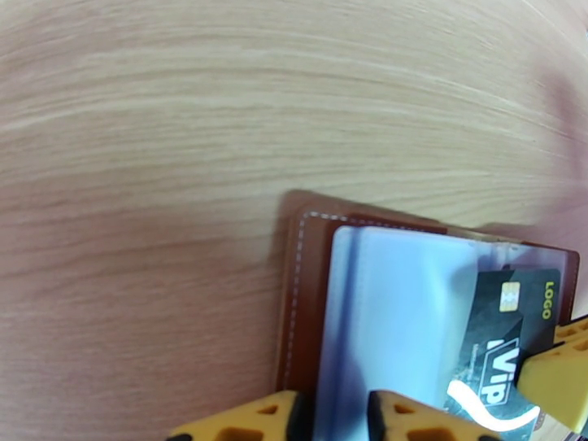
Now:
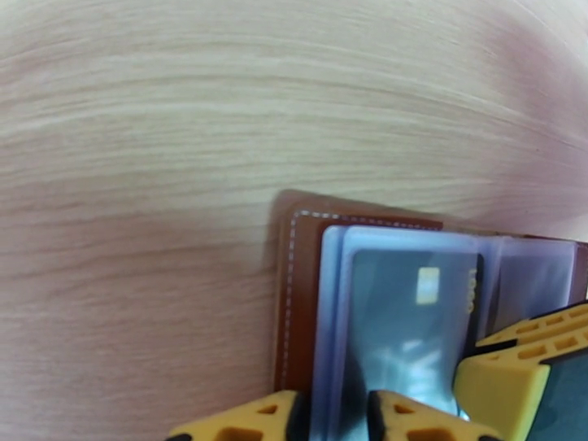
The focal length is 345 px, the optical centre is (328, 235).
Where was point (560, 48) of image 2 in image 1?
[557, 39]
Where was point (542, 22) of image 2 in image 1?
[538, 12]
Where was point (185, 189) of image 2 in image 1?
[169, 185]
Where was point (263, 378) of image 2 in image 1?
[253, 376]
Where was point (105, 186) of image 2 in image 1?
[89, 184]
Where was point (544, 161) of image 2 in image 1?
[541, 152]
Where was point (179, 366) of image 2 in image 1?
[166, 364]
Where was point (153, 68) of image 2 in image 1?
[136, 64]
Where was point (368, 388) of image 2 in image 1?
moved
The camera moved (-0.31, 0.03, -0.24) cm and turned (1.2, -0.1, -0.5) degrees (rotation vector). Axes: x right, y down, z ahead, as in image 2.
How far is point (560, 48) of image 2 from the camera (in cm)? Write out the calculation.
Match in image 1: (557, 39)
Lens distortion: too large to triangulate
Depth by eye: about 17.9 cm
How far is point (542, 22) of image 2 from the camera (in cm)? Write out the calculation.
Match in image 1: (538, 12)
Lens distortion: too large to triangulate
Depth by eye: about 16.6 cm
